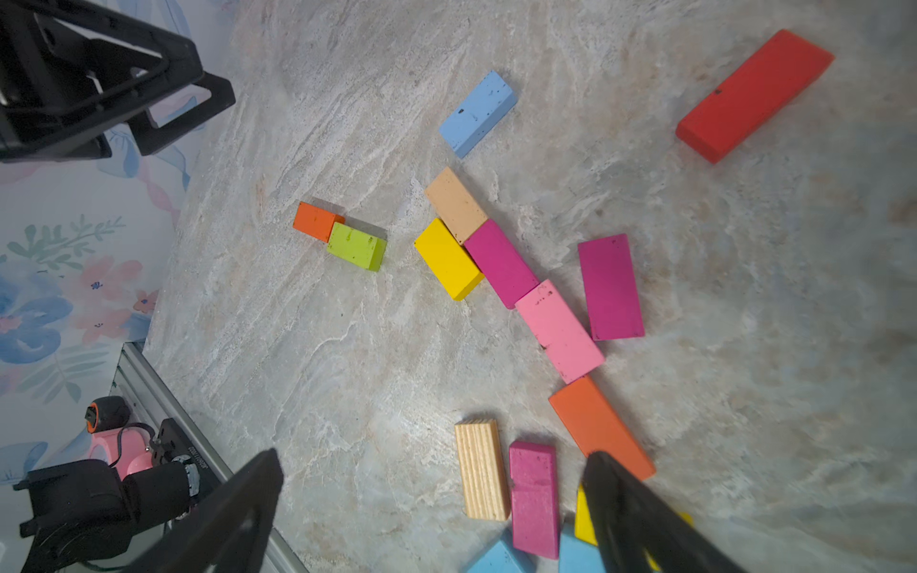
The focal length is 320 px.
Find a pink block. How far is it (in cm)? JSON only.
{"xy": [613, 301], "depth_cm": 20.1}
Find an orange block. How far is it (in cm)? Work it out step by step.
Location: (597, 428)
Edges: (581, 450), (621, 421)
Size in the image = sqrt((621 - 581)**2 + (450 - 421)**2) = 49 px
Actual size ~ 3.0 cm
Depth = focal length * actual size / size in the image = 320 * 3.0 / 49 = 19.6 cm
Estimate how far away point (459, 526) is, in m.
0.249
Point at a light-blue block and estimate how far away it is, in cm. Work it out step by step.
Location: (492, 100)
Edges: (463, 101), (491, 128)
Size in the image = sqrt((491 - 463)**2 + (128 - 101)**2) = 39 px
Actual size ~ 3.2 cm
Depth = focal length * actual size / size in the image = 320 * 3.2 / 39 = 26.3 cm
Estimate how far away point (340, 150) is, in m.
0.353
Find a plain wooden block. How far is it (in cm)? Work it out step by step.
Location: (485, 492)
Edges: (460, 474), (503, 468)
Size in the image = sqrt((503 - 460)**2 + (474 - 468)**2) = 43 px
Actual size ~ 3.2 cm
Depth = focal length * actual size / size in the image = 320 * 3.2 / 43 = 23.8 cm
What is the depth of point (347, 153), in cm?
34.8
